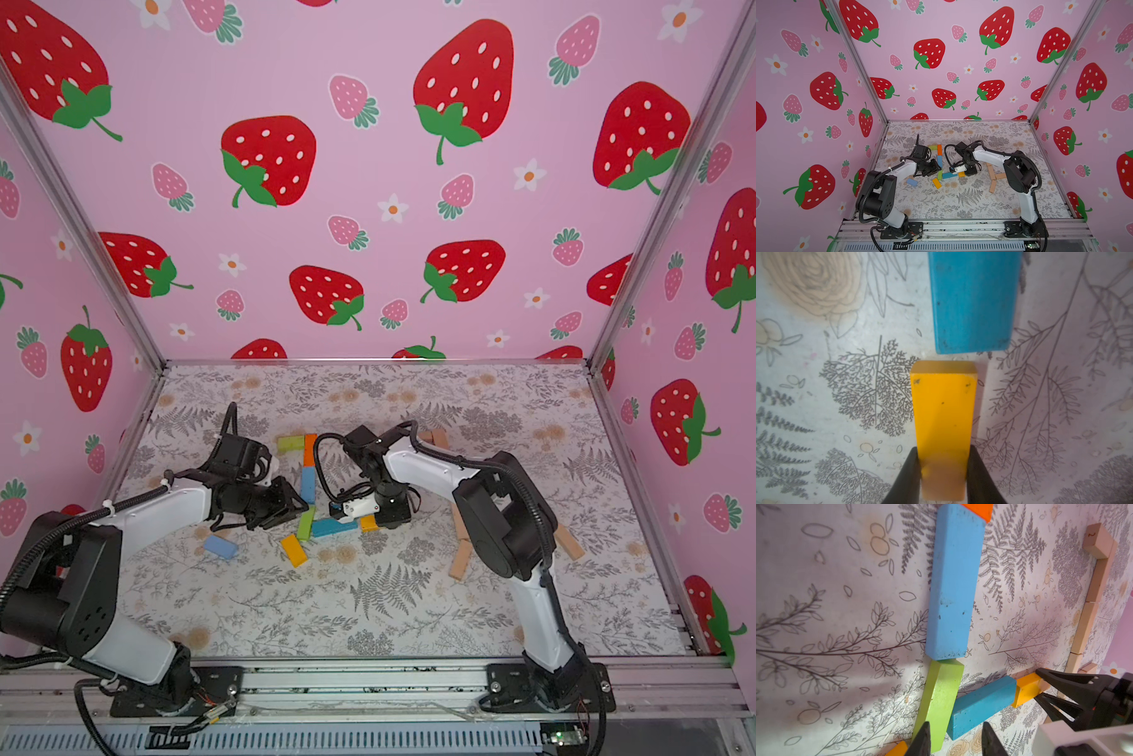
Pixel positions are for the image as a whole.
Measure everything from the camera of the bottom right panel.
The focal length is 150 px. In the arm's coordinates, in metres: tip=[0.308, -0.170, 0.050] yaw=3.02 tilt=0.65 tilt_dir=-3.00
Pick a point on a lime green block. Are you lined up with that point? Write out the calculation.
Lime green block: pixel (941, 702)
Where the gripper would land, going straight down: (938, 704)
Offset right in the image ~ 0.003 m
Offset up in the image ~ 0.000 m
Image right, in the arm's axes = (cos(yaw), sin(yaw)) = (cos(3.02), sin(3.02)) = (-0.993, 0.121)
Image up, in the arm's axes = (-sin(yaw), cos(yaw)) = (-0.121, -0.993)
Move = offset right * image right + offset up * image up = 0.003 * (-0.993, 0.121) + 0.000 * (-0.121, -0.993) = (-0.003, 0.000) m
Target = tip + move = (0.308, -0.170) + (-0.003, 0.000) = (0.305, -0.170) m
Distance to move = sqrt((-0.003)**2 + 0.000**2) = 0.003 m
Lined up (within 0.02 m)? 0.003 < 0.02, so yes
